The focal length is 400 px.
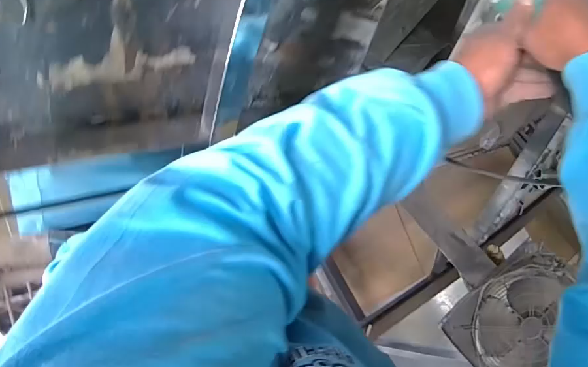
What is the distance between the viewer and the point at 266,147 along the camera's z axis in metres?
0.268

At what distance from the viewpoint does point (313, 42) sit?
39.5cm

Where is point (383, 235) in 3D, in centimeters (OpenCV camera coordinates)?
(42.5, 25.4, 190.1)

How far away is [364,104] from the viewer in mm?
309

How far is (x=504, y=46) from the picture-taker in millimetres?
309

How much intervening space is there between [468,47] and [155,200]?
0.282 meters

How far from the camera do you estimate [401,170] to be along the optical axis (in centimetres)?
30.5

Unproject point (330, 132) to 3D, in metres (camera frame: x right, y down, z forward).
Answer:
(0.025, -0.036, 0.283)

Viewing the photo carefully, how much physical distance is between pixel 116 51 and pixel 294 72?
0.188 meters

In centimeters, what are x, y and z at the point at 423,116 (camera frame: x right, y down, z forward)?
(10.0, -5.2, 29.9)

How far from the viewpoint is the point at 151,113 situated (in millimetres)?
352

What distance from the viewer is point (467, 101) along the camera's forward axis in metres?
0.314

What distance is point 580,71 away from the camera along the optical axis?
25.4 cm

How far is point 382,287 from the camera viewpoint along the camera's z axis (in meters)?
1.790
